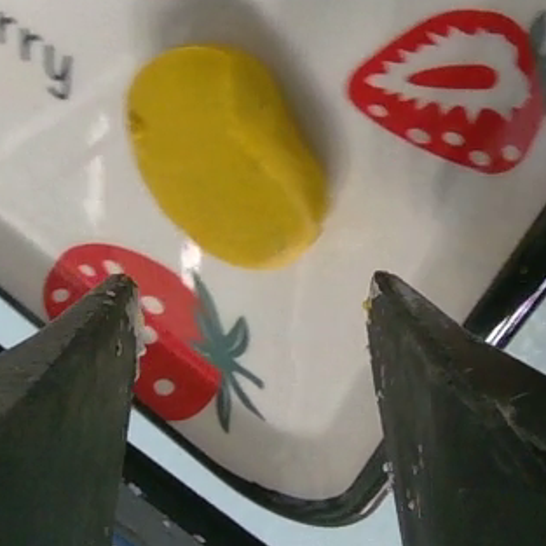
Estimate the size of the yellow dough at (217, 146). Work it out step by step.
Physical span: about 5.2 cm
Edge pixels: (167, 53), (281, 263)
Span in pixels = sqrt((281 - 167)^2 + (263 - 53)^2) = 239 px
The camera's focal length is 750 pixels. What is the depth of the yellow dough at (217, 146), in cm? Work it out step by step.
Distance = focal length * physical span / span in pixels = 750 * 5.2 / 239 = 16.3 cm
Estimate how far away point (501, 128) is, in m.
0.13
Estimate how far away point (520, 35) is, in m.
0.12
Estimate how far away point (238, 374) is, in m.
0.23
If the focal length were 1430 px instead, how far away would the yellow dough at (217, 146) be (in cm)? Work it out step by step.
Distance = focal length * physical span / span in pixels = 1430 * 5.2 / 239 = 31.1 cm
